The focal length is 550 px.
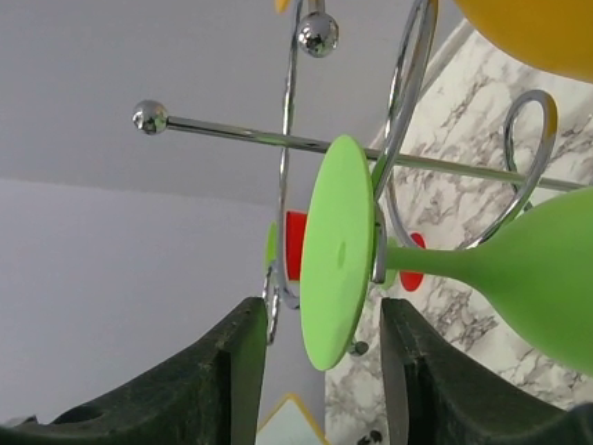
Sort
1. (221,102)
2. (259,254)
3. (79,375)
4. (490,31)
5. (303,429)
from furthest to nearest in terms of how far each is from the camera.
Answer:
(259,254)
(79,375)
(221,102)
(303,429)
(490,31)

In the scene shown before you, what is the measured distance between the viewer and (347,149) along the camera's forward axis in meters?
0.167

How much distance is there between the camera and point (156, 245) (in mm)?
1048

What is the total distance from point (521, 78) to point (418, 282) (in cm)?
26.8

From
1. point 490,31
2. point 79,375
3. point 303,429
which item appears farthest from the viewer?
point 79,375

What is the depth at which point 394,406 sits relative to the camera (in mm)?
116

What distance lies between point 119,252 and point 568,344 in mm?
947

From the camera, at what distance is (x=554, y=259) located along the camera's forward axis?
0.555 feet

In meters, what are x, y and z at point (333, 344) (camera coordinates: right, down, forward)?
(0.011, 0.036, 0.158)

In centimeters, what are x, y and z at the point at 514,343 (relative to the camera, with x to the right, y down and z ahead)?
(18.9, 10.5, 45.3)

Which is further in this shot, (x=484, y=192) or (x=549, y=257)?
(x=484, y=192)

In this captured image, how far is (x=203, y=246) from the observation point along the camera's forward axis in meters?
1.068

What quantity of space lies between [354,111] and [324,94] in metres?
0.060

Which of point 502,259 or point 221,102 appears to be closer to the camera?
point 502,259

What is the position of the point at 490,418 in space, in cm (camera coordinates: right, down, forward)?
(2.4, 2.5, 6.6)

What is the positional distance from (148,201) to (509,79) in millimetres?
753

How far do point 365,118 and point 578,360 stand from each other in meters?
0.686

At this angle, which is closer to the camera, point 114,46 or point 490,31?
point 490,31

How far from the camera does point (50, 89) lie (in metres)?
0.794

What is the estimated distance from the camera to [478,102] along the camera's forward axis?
0.563 metres

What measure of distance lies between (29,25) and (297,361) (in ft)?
2.219

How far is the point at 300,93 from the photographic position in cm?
78.4

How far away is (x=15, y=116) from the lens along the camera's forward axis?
2.827 feet
